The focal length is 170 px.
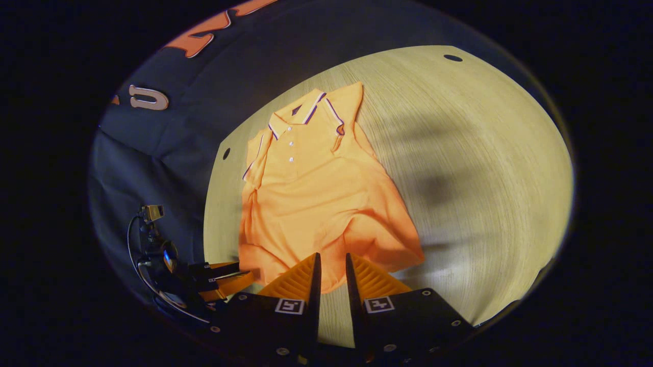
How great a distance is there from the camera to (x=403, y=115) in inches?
8.17

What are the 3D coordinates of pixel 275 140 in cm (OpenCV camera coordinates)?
(-11.8, -12.1, 34.1)

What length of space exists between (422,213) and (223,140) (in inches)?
30.69

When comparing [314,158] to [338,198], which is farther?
[314,158]

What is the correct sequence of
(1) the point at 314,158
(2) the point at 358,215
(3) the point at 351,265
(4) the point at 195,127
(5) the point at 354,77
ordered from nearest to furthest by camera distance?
(3) the point at 351,265, (2) the point at 358,215, (1) the point at 314,158, (5) the point at 354,77, (4) the point at 195,127

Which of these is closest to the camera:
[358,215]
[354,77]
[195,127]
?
[358,215]

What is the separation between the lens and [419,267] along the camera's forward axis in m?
0.14

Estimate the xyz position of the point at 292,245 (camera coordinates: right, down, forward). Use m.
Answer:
(-0.053, 0.099, 0.229)

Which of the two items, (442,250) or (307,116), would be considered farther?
(307,116)

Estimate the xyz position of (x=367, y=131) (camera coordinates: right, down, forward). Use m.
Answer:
(0.061, -0.099, 0.233)

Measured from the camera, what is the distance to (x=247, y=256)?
259 mm

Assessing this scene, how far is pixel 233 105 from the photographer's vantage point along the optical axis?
45.1cm

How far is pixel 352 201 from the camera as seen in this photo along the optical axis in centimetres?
20.5

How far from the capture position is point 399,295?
0.211 ft

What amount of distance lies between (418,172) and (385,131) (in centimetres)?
8.6

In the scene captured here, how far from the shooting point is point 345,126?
24.0cm

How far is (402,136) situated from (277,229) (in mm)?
251

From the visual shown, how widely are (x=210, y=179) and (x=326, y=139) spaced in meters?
0.55

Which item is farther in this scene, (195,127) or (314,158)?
(195,127)

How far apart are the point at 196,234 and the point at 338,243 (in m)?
0.95

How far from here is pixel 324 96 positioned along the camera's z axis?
0.31 m

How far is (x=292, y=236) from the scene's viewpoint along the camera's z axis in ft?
0.77

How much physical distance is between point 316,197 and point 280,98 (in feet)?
1.39
